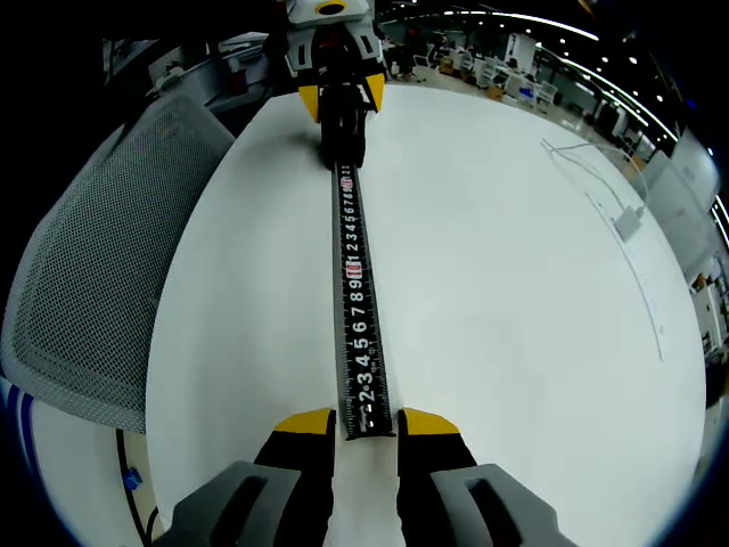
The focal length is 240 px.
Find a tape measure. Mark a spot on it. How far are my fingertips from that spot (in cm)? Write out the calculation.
Where the fingertips would meet: at (373, 400), depth ~ 12.5 cm
Tape measure: at (362, 378), depth ~ 12.6 cm
Forward = object depth - fingertip depth = 12.6 - 12.5 = 0.1 cm
Right of the fingertips ~ -0.6 cm
Down from the fingertips ~ -1.3 cm
Distance = sqrt(forward**2 + right**2 + down**2) = sqrt(0.1**2 + (-0.6)**2 + (-1.3)**2) = 1.4 cm
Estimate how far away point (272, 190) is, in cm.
21.8
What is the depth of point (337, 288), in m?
0.160
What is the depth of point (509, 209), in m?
0.206
